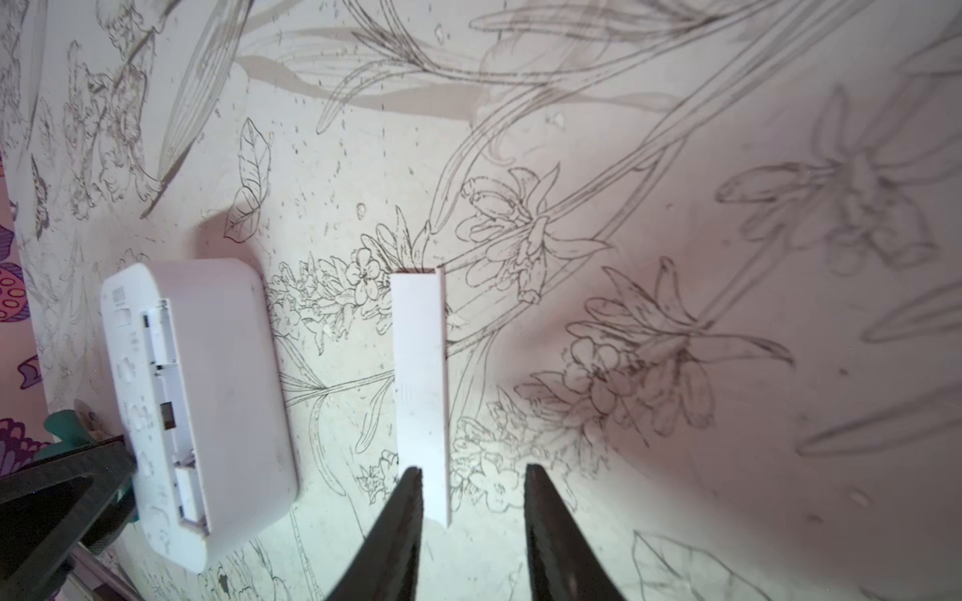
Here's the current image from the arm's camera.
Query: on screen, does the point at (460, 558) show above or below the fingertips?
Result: below
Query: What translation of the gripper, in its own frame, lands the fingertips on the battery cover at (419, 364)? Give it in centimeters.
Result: 2.3 cm left, then 0.3 cm up, then 4.8 cm forward
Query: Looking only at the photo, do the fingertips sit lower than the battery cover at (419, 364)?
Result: yes
